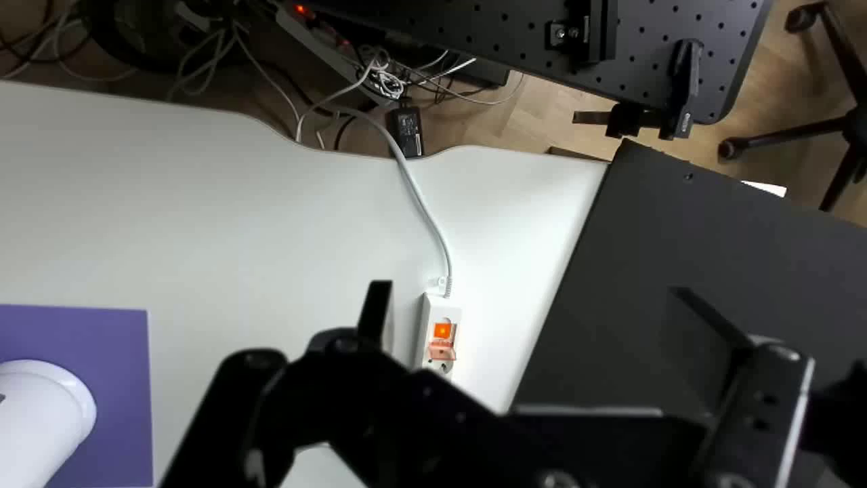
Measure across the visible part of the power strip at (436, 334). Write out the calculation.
Actual span ≈ 5.0 cm
Opposite edges: (419, 333), (456, 337)
Span in pixels = √((456 - 419)² + (337 - 333)²) = 37 px
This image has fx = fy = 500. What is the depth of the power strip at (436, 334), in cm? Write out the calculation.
Distance = focal length × actual span / span in pixels = 500 × 5.0 / 37 = 67.6 cm
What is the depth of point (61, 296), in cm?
57.5
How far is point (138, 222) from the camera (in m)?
0.567
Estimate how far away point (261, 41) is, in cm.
131.3
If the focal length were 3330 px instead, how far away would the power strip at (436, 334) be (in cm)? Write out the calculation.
Distance = focal length × actual span / span in pixels = 3330 × 5.0 / 37 = 450.0 cm
